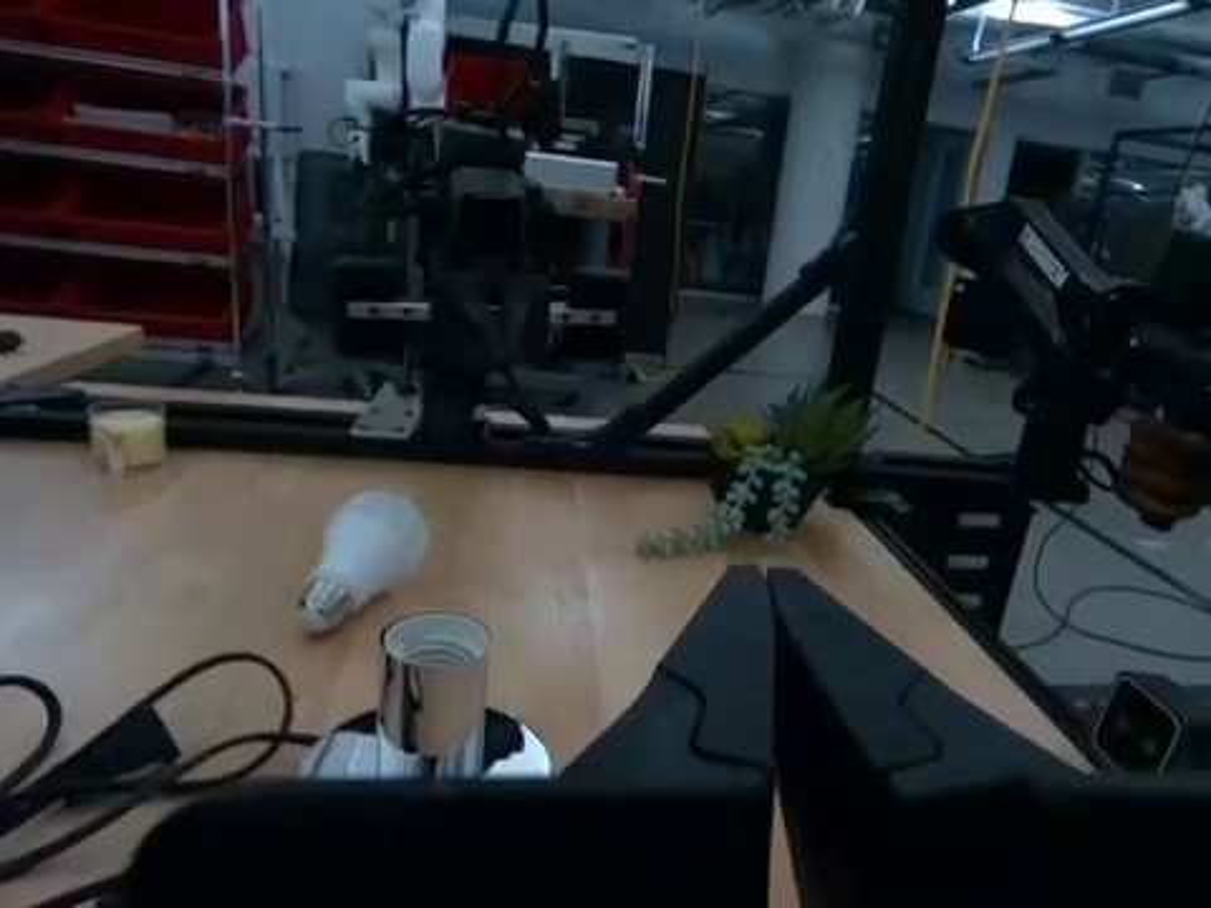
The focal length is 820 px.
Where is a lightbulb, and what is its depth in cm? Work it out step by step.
Pixel: (374, 541)
Opposite edges: (308, 588), (418, 512)
Size in the image = sqrt((418 - 308)^2 + (588 - 512)^2) = 134 px
Physical size ≈ 7.3 cm
Depth = focal length * physical size / size in the image = 820 * 7.3 / 134 = 44.7 cm
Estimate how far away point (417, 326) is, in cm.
51.8
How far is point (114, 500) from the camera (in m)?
0.56
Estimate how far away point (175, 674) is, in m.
0.39
